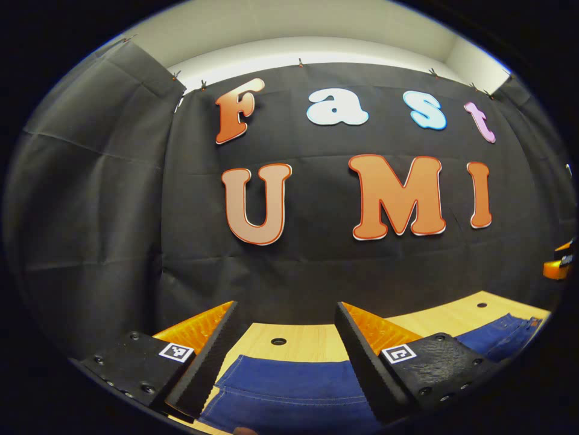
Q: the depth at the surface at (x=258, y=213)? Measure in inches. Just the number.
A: 27.6
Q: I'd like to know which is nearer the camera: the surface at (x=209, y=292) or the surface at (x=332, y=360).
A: surface at (x=332, y=360)
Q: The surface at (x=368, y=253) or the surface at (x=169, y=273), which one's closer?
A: surface at (x=368, y=253)
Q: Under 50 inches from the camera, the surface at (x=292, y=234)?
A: Yes
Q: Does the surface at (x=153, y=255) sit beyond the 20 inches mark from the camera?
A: Yes
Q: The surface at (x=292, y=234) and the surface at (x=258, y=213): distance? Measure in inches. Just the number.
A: 6.0
